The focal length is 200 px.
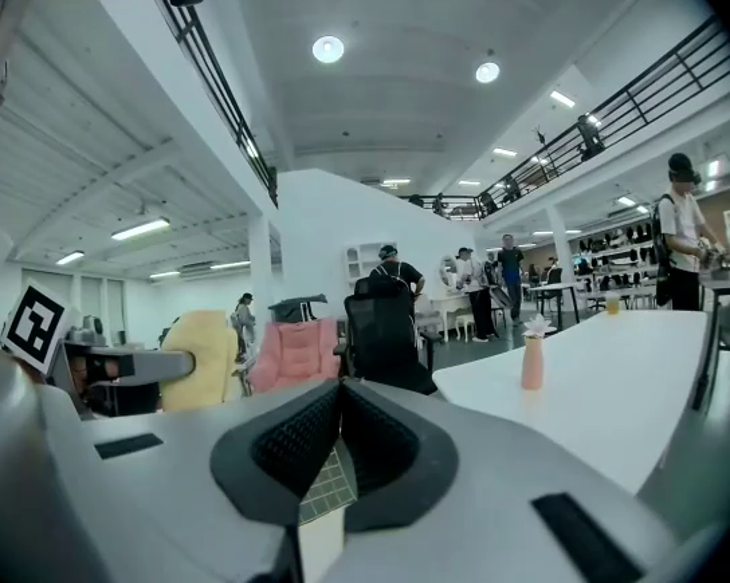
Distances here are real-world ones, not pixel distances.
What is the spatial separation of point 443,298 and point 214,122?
13.224 ft

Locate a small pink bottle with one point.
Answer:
(532, 359)

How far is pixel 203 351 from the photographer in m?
0.18

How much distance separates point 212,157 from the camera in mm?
1244

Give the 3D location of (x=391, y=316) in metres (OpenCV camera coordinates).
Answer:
(0.204, 0.199, 1.579)

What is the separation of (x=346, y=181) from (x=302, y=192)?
921mm

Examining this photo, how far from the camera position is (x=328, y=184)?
363.2 centimetres

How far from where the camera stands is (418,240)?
387.0cm

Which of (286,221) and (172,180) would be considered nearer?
(172,180)

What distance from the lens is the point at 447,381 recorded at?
57.0 cm

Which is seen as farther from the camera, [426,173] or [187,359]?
[426,173]

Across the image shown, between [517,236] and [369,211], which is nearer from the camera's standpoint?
[369,211]

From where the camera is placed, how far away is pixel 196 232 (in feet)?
9.16

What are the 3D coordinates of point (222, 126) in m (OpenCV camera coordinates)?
(-1.316, -1.558, 1.275)

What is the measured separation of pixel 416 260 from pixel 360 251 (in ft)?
3.67

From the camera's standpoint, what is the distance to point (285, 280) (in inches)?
130.37

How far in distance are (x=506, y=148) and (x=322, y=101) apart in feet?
20.35

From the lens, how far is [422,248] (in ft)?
12.70
